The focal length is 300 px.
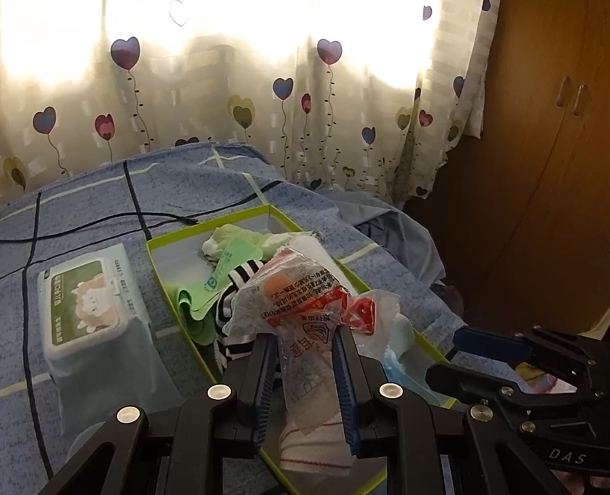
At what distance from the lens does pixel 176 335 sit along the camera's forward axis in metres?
0.23

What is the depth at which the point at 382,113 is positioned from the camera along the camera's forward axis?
0.72 meters

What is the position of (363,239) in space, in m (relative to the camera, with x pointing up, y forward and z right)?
(0.011, 0.370, 0.073)

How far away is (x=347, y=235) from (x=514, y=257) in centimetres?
72.7

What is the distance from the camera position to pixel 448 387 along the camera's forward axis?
0.463ft

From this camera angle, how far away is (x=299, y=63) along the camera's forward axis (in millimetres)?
542

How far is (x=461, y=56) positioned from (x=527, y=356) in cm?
79.3

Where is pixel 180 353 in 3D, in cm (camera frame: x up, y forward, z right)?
(-8.6, 22.0, -10.2)

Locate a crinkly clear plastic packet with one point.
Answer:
(303, 306)

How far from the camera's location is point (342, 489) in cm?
15.4

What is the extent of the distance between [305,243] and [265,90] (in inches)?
16.69

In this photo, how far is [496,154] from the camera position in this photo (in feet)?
2.43

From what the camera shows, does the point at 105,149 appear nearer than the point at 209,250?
No

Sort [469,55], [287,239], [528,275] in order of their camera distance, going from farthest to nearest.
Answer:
[528,275], [469,55], [287,239]

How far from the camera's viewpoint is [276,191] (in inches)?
16.23

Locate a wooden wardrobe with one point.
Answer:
(573, 125)

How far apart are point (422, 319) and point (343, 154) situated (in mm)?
596

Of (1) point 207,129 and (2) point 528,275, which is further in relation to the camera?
(2) point 528,275

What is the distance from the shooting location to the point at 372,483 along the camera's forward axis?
140mm
